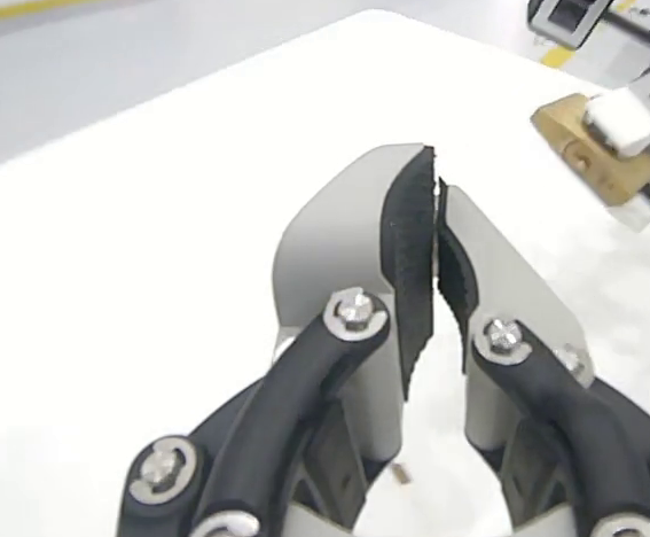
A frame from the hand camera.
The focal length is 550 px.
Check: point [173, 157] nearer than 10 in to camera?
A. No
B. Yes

A

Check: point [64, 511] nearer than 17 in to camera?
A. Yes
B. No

A

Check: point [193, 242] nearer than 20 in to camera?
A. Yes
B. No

A

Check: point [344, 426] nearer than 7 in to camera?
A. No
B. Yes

B

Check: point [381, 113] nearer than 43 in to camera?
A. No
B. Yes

B

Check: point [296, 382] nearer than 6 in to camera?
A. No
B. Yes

B

